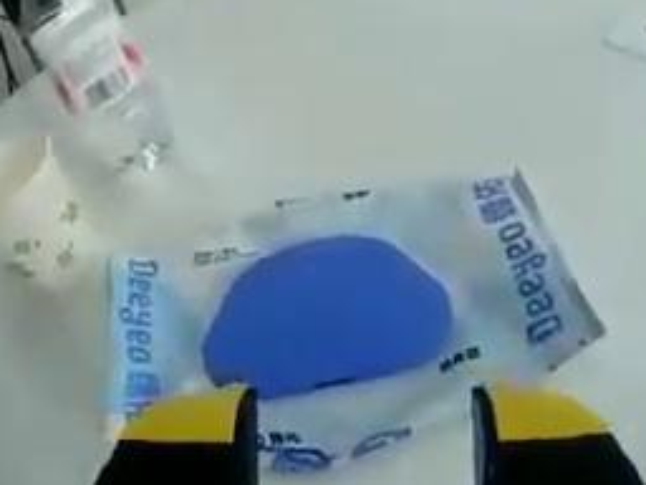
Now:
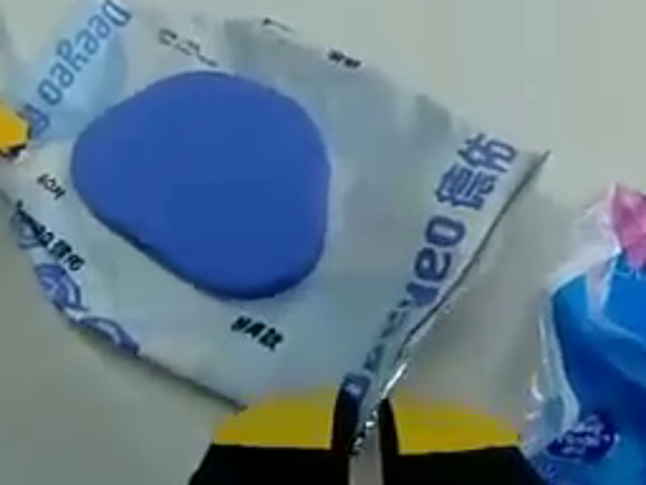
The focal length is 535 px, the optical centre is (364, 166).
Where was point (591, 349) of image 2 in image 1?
out of view
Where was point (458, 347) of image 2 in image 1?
out of view
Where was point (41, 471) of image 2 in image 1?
out of view
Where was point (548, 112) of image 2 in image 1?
out of view
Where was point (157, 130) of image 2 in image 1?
[391, 307]
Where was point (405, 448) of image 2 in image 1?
on the gripper
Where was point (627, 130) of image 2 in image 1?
out of view
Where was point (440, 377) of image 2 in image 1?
out of view
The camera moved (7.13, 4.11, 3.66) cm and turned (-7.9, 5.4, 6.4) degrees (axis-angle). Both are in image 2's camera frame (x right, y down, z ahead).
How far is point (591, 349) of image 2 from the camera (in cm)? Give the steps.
Match in image 1: out of view, so can't triangulate
Depth ≈ 9.4 cm
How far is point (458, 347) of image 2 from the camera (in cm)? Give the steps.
Match in image 1: out of view, so can't triangulate
Depth ≈ 13.7 cm
